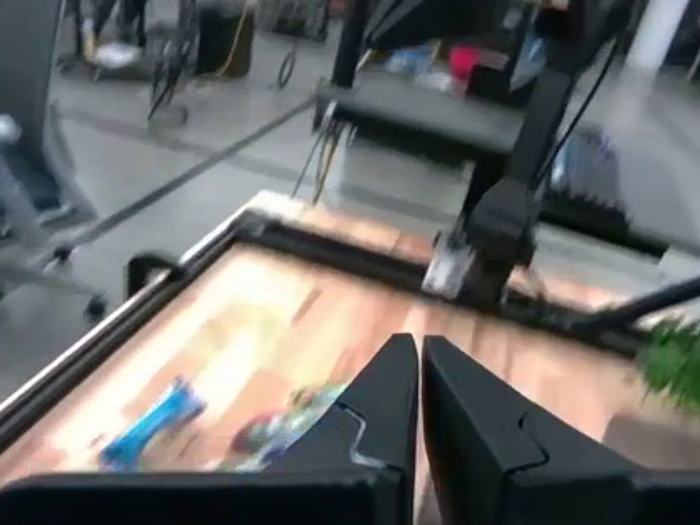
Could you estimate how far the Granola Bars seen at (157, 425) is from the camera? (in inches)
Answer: ~17.8 inches
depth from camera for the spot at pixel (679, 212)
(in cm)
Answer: ~100.7 centimetres
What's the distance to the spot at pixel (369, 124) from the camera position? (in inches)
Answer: ~41.2 inches
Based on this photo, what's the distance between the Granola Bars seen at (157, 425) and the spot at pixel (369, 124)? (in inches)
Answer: ~29.4 inches
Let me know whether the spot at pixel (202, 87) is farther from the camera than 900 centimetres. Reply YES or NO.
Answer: NO
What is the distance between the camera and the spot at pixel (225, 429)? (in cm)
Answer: ~50.8 centimetres
